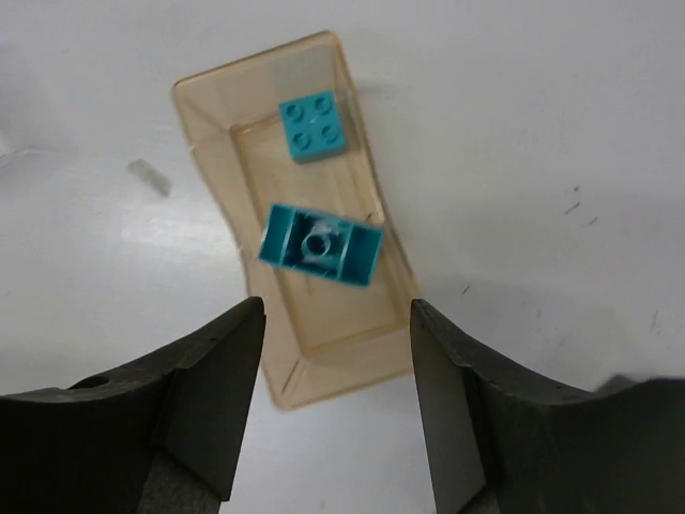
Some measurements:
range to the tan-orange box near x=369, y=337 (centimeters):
25.5
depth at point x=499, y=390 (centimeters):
7.0
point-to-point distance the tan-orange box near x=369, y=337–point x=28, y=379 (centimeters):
21.4
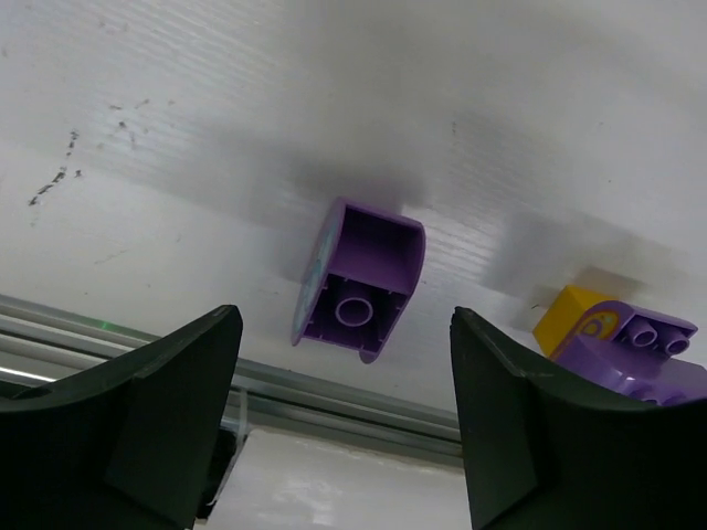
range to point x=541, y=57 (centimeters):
14.6
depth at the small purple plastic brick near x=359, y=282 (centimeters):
15.2
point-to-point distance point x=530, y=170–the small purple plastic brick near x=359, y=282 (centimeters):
8.2
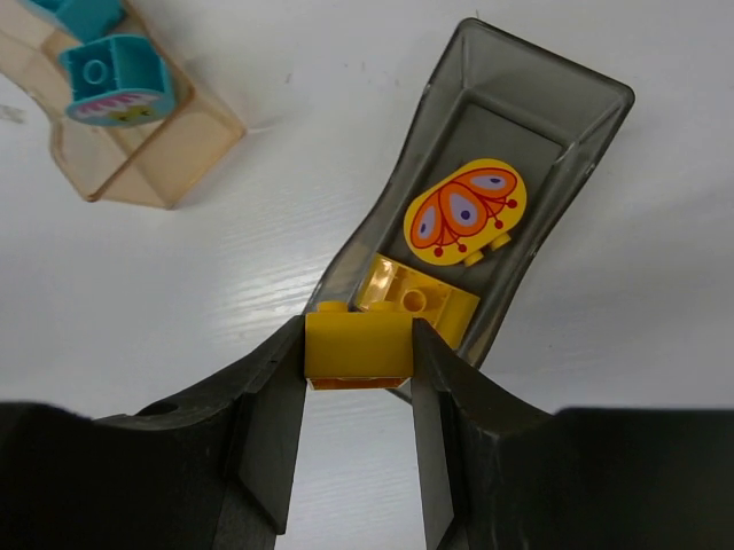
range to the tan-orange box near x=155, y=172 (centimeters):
23.8
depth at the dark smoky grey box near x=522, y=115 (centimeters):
24.8
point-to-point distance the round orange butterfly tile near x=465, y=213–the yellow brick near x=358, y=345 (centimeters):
11.4
